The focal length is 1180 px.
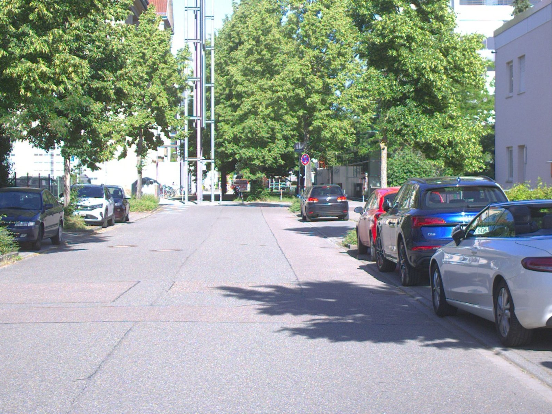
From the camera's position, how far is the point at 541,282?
10.6 metres

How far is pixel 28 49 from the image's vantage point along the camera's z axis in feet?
76.9

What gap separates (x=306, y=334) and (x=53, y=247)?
17.7 meters

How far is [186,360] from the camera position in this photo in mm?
10527

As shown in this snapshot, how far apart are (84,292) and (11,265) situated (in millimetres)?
6129

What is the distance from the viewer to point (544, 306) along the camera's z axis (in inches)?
416

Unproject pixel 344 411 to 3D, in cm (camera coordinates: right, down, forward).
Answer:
(48, 142, 830)

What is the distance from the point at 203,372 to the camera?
991 cm

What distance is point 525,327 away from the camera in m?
11.0

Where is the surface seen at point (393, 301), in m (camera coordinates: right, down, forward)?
(1.63, 1.30, 16.36)

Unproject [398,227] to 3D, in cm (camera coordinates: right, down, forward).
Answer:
(203, 34, 1955)

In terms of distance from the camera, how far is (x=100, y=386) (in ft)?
29.5

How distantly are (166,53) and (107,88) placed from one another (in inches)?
883

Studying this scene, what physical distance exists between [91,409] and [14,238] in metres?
16.7

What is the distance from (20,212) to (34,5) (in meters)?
7.79

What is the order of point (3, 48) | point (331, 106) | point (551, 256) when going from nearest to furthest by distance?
point (551, 256) < point (3, 48) < point (331, 106)

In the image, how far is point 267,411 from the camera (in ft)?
26.8

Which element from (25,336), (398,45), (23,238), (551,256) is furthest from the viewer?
(398,45)

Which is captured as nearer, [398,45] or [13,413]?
[13,413]

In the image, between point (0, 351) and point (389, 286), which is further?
point (389, 286)

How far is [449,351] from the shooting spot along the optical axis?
447 inches

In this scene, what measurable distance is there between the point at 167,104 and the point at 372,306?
1829 inches

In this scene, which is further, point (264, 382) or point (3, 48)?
point (3, 48)
